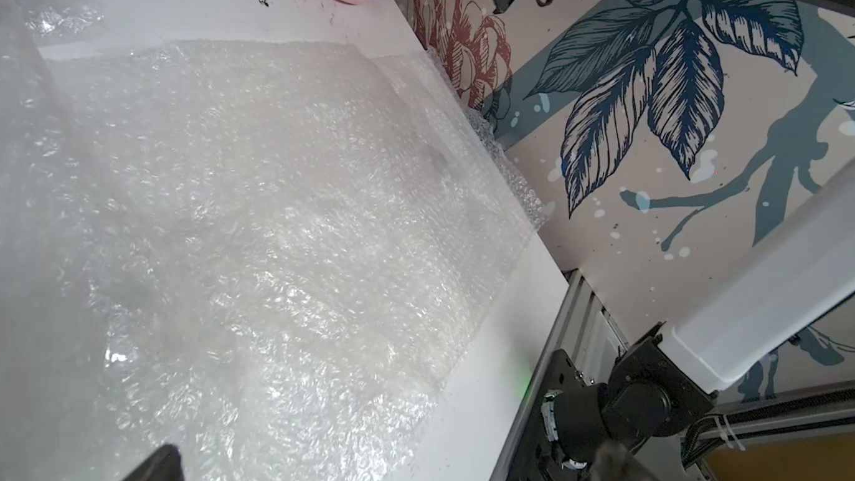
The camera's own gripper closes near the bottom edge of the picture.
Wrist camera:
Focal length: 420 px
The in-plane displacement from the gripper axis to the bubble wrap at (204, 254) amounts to 0.114 metres to the left and 0.047 metres down.
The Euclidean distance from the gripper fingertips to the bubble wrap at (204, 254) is 0.206 metres.
